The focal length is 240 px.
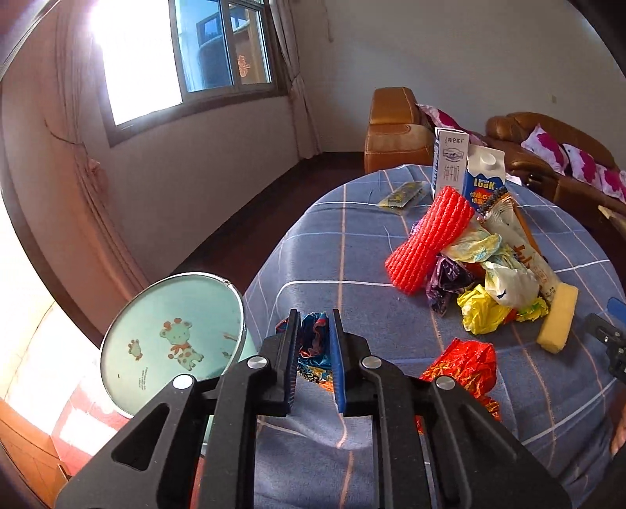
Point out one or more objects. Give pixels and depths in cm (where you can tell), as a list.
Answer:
- crumpled wrapper [313,349]: 11.1 cm
- bin [117,376]

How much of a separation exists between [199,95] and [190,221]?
0.80 meters

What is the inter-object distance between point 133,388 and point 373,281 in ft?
1.12

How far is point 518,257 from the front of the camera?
0.18 m

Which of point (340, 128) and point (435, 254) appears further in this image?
point (340, 128)

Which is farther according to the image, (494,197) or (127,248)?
(127,248)

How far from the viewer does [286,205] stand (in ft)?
6.11

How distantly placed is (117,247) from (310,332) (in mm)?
961

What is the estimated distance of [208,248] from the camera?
139.4 cm

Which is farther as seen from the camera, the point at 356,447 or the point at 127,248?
the point at 127,248

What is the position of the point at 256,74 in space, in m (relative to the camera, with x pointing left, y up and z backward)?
(0.501, 1.625, -1.650)

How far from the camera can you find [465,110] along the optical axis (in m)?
1.73

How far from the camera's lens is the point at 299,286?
0.25 m

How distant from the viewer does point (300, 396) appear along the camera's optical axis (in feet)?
0.60

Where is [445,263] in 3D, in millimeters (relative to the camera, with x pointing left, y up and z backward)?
(-117, -6, -192)

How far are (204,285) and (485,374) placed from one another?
1.057 ft

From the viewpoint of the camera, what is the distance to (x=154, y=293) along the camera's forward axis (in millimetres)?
296

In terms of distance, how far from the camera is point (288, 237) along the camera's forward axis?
0.34m
